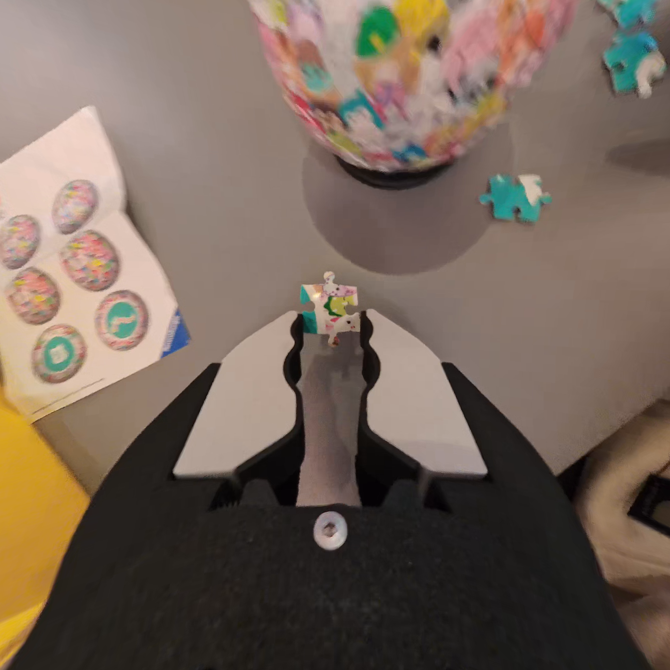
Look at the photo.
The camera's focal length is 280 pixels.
Seen from the camera, the spot at x=19, y=459 lies further off than the spot at x=12, y=635 by about 3.4 centimetres.
From the viewpoint of this photo, the spot at x=333, y=217 is 19.0 centimetres away.
The spot at x=634, y=183 is at a depth of 16.4 centimetres.
The estimated depth of the spot at x=228, y=110 from the camera is 20.4 centimetres.
Relative to the camera, the spot at x=289, y=178 sits at a depth of 19.6 centimetres.
